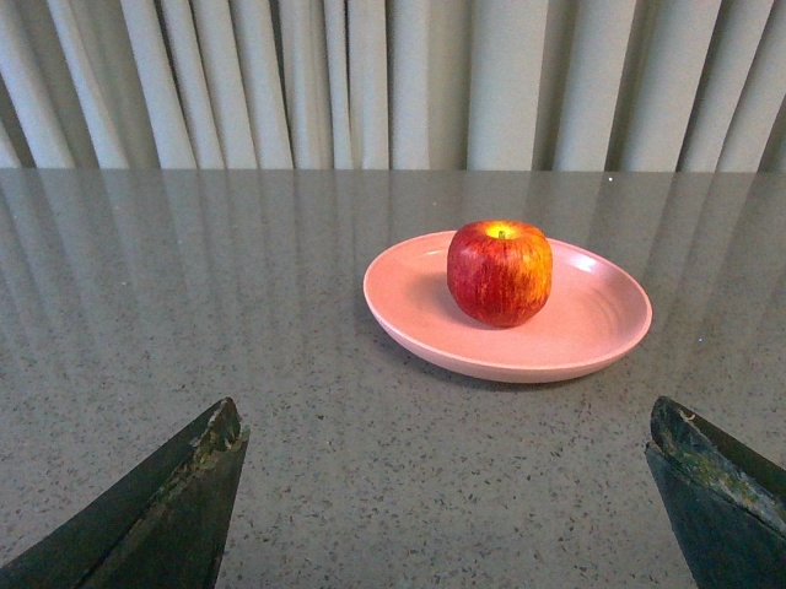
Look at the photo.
Please estimate the fingertips' distance from the apple. Reply in plain English.
From the fingertips, the distance to the apple comes to 21 cm.
